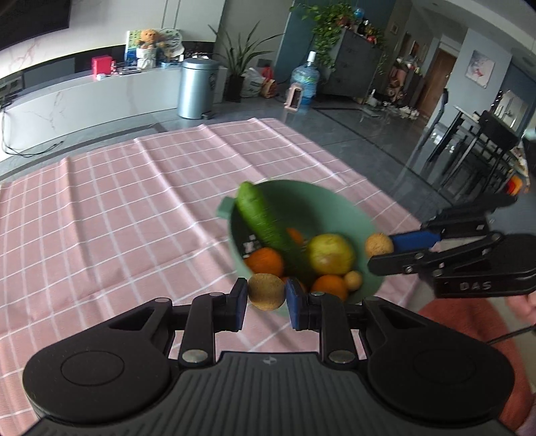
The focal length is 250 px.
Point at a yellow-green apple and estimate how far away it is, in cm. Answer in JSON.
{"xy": [330, 253], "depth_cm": 29.7}
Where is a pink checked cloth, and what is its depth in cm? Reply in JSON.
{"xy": [134, 208], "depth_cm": 33.9}
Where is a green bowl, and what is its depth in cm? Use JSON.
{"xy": [335, 205], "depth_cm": 35.0}
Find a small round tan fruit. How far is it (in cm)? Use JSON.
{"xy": [265, 291], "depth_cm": 14.4}
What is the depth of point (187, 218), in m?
0.352
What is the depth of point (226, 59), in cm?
177.8
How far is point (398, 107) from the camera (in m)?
4.264
